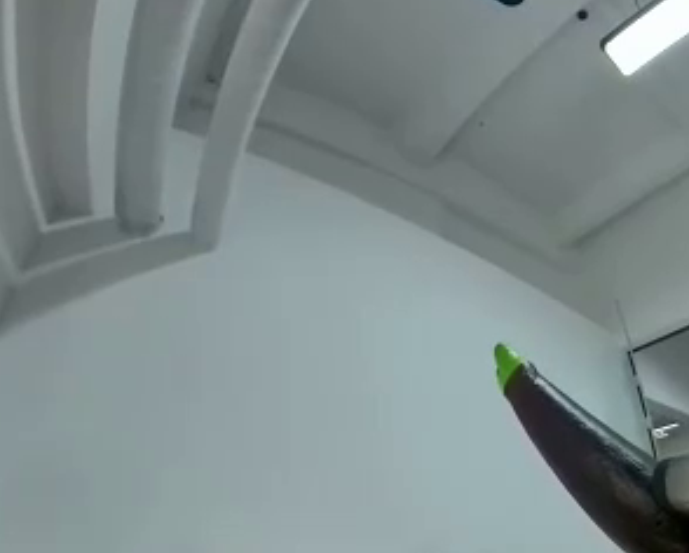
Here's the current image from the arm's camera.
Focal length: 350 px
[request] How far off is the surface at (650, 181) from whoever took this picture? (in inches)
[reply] 85.9in
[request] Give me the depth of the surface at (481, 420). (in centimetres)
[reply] 123.5cm
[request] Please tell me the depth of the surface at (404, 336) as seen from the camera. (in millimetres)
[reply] 1326mm
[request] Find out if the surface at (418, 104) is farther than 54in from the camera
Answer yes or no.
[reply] Yes
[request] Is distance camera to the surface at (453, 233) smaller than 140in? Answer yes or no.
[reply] Yes
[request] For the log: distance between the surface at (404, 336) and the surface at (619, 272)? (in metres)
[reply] 2.320m
